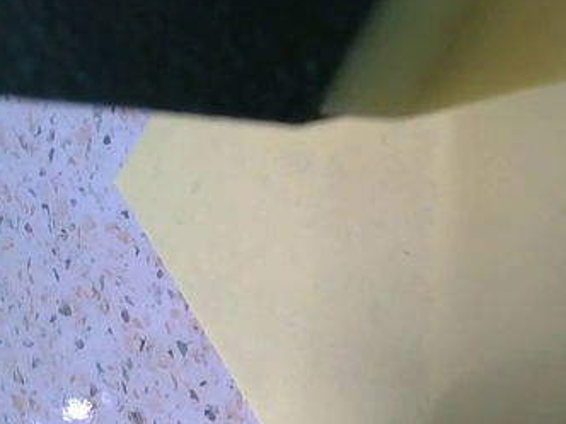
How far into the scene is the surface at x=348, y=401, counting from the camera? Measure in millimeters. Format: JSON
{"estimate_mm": 93}
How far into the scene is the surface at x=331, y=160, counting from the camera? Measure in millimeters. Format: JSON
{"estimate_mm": 95}
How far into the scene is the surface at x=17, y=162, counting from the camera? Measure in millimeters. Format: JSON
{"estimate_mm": 152}
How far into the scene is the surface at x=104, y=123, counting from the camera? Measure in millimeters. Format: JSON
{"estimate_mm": 130}
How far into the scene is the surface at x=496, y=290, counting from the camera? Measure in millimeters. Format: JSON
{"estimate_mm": 78}
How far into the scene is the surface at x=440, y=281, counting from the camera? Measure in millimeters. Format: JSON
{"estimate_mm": 83}
